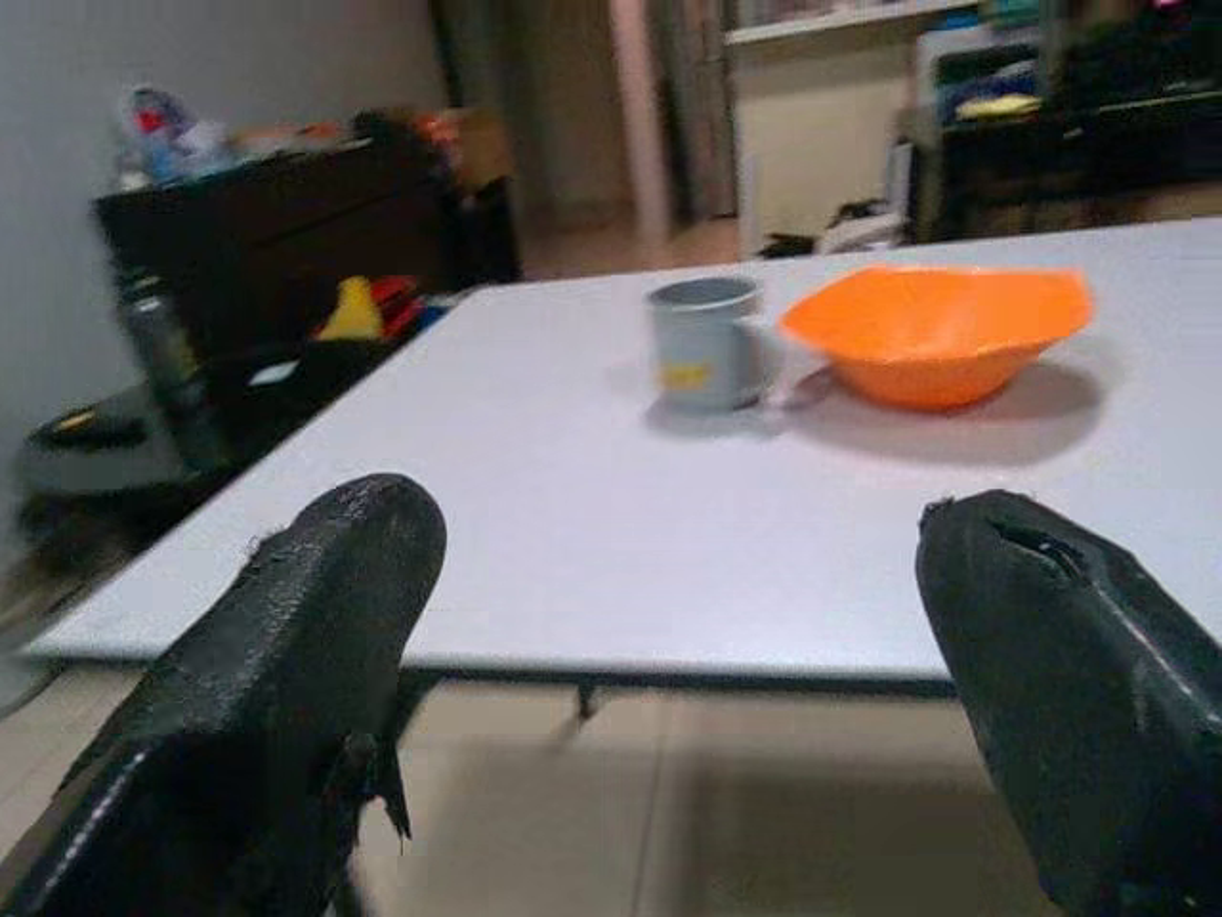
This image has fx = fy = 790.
Question: Set the gripper width for the mug: how wide is it, in inches? Leave out the unit.
Answer: 2.7

Question: The orange bowl is how far from the camera, in inches? Leave out the unit.
Answer: 21.6

Question: Tell me the distance between the mug at column 711, row 344 and the orange bowl at column 978, row 319. I need it in inches. Leave out the unit.
Answer: 8.0

